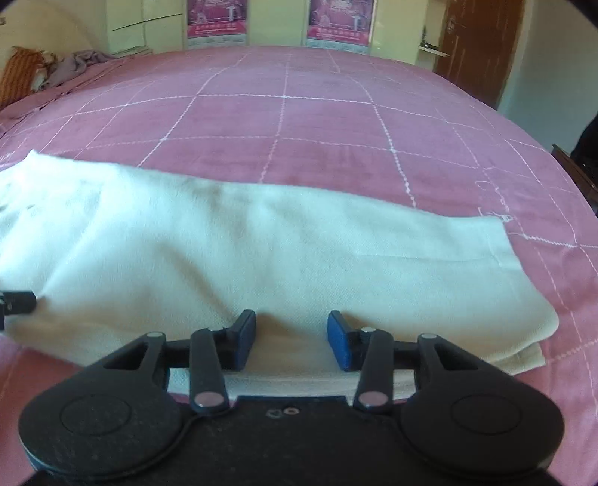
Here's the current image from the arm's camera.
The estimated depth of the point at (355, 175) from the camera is 28.2cm.
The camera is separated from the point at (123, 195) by 21.7cm.
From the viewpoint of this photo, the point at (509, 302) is 15.3cm away.
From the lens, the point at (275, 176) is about 27.0cm away.
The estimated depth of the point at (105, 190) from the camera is 22.4cm.
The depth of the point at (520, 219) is 25.4cm.
